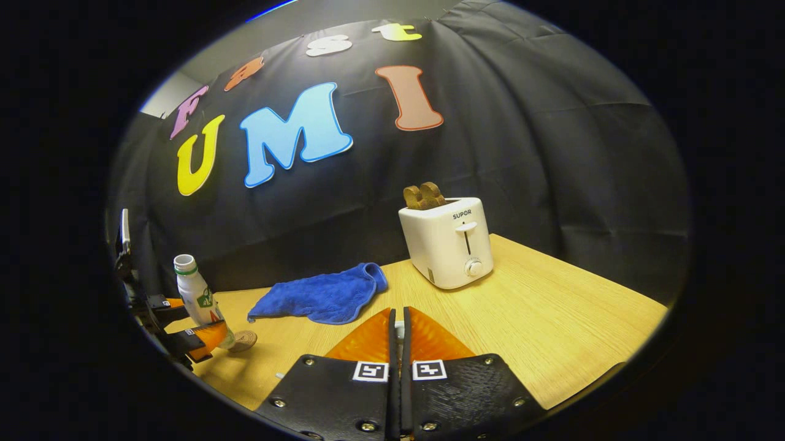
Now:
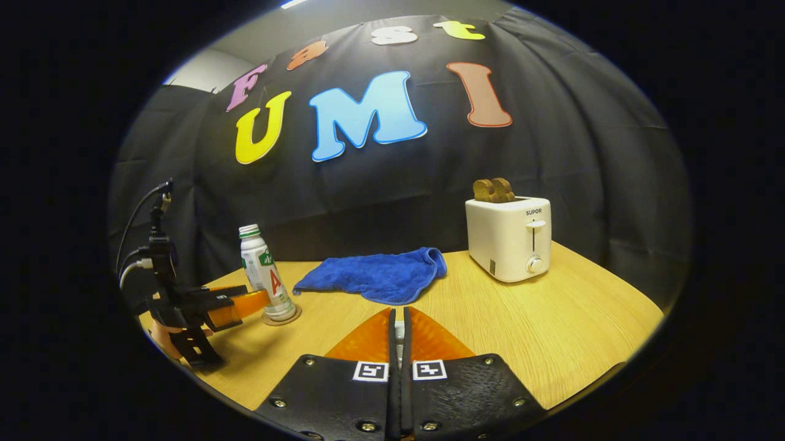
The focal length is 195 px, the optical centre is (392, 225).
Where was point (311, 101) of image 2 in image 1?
[242, 124]
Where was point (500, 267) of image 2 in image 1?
[438, 275]
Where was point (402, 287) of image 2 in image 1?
[343, 306]
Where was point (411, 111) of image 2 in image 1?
[337, 124]
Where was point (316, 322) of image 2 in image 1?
[271, 347]
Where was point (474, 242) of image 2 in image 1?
[413, 250]
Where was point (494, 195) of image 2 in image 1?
[423, 201]
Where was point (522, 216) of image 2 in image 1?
[450, 220]
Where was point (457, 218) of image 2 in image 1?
[394, 228]
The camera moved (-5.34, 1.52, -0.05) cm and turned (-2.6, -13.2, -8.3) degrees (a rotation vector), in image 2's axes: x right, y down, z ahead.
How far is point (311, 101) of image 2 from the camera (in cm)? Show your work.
Match in image 1: (242, 124)
Lens distortion: too large to triangulate
Depth by eye ≈ 48.3 cm
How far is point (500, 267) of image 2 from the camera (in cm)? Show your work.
Match in image 1: (438, 275)
Lens distortion: too large to triangulate
Depth by eye ≈ 30.1 cm
